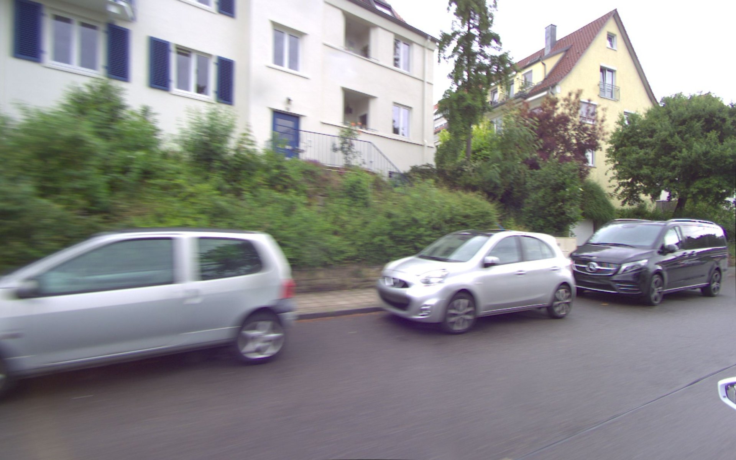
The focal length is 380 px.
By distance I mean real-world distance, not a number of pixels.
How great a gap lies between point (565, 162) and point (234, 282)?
13.0 metres

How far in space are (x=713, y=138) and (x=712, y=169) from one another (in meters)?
2.90

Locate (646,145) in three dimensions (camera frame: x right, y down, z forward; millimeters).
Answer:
(14621, -4429, 20006)

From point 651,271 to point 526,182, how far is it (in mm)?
6212

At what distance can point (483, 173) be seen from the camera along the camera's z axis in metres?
14.3

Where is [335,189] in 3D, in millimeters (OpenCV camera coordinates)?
(-999, -1165, 10622)

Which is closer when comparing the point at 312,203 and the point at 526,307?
the point at 526,307

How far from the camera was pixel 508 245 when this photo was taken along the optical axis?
6.65 m

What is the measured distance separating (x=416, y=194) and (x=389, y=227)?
68.8 inches

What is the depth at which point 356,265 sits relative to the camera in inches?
353

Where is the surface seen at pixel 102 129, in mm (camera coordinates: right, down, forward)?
(-5859, -2173, 8251)

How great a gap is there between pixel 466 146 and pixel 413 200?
646cm

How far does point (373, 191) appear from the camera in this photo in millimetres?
11568

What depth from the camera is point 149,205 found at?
23.4 feet

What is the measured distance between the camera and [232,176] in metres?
9.24

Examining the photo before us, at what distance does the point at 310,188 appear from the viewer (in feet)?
33.5

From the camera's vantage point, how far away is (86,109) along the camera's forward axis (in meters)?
7.87

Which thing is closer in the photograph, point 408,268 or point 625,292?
point 408,268

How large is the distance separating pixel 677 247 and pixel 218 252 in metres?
10.3

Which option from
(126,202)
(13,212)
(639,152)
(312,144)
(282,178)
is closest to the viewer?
(13,212)

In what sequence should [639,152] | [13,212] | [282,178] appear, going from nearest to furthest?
[13,212] → [282,178] → [639,152]

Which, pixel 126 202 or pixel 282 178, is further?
pixel 282 178

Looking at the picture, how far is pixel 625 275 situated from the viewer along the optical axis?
8.21 metres
